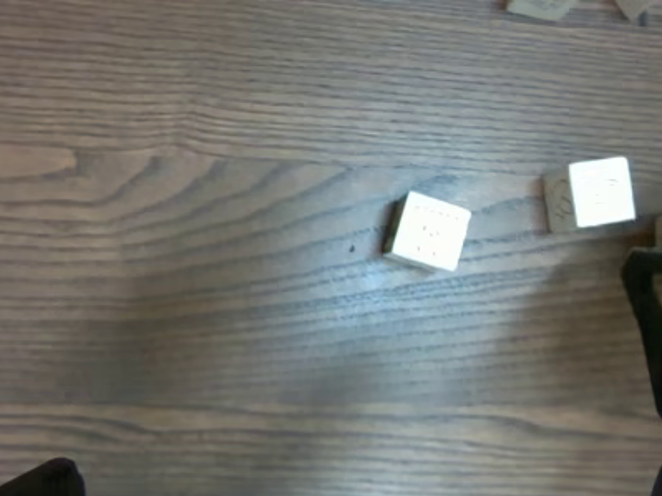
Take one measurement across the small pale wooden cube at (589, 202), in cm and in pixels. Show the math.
Physical size ≈ 3.1 cm
Edges: (584, 161), (593, 225)
Size in the image = √((593 - 584)² + (225 - 161)²) = 65 px
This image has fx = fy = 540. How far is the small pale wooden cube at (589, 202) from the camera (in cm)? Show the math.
Distance = focal length × physical size / size in the image = 540 × 3.1 / 65 = 25.8 cm
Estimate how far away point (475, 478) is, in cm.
28.2
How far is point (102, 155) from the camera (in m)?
0.259
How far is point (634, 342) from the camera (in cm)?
29.2
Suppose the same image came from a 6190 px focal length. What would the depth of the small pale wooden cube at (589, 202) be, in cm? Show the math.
Distance = focal length × physical size / size in the image = 6190 × 3.1 / 65 = 295.2 cm
